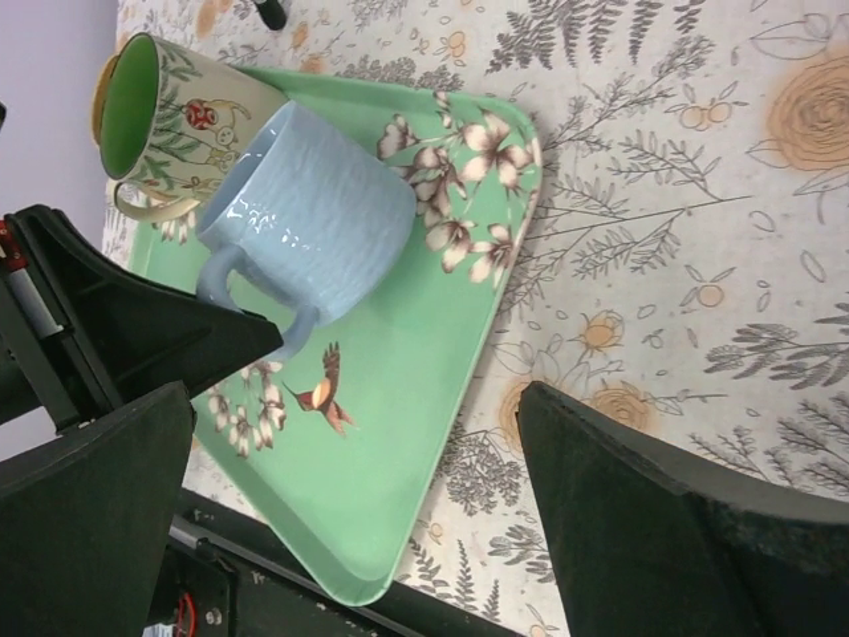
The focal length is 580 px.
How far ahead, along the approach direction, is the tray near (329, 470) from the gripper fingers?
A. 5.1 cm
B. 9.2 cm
B

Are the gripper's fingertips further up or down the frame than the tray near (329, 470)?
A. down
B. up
B

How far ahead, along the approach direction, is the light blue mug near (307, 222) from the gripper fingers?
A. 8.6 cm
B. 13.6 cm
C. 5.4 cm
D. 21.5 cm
B

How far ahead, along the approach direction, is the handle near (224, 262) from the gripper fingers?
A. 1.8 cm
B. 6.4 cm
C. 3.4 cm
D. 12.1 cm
D

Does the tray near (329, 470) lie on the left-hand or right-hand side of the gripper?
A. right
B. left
B

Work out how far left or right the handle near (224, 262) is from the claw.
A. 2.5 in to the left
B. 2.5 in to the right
A

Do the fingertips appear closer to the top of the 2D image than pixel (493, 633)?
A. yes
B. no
A

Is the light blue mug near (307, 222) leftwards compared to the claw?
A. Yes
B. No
A

